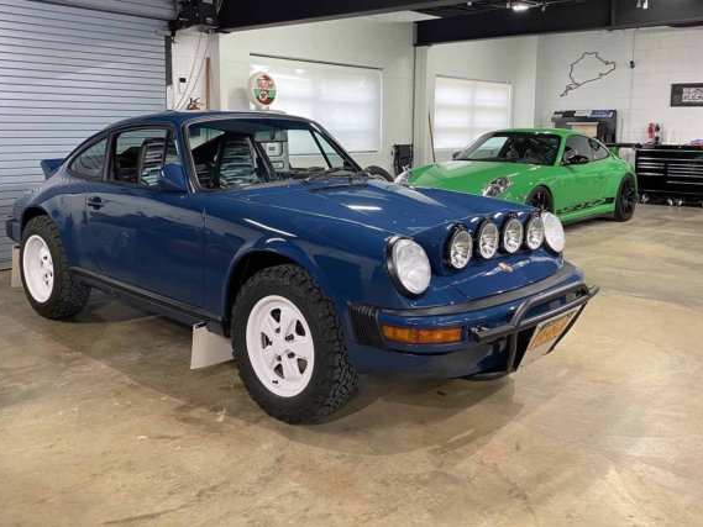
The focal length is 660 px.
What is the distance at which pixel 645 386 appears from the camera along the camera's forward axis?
312 centimetres

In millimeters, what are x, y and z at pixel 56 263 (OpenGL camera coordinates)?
(-1728, 0, -3939)

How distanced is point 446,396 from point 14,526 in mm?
1750

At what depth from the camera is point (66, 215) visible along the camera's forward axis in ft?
12.6

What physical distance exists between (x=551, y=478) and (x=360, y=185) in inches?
62.2

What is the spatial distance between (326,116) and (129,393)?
7.02 m

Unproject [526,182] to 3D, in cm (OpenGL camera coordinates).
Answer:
(179, 83, -672)

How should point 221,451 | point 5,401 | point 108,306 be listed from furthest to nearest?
point 108,306 > point 5,401 > point 221,451

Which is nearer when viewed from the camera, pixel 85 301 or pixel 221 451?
pixel 221 451

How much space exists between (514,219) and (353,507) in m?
1.33

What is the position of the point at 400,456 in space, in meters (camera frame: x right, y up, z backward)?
(0.18, -0.72, -2.47)

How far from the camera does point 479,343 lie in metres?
2.30

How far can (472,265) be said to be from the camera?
2563 mm

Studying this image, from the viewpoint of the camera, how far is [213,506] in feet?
7.03

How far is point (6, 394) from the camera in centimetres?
307

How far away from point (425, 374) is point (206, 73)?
605 centimetres

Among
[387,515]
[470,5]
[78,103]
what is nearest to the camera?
[387,515]

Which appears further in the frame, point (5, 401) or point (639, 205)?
point (639, 205)

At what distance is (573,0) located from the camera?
875cm

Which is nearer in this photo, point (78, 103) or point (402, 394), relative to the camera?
point (402, 394)

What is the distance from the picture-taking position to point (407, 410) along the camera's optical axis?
9.41ft

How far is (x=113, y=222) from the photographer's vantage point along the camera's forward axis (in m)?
3.46

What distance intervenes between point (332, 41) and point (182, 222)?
690 cm
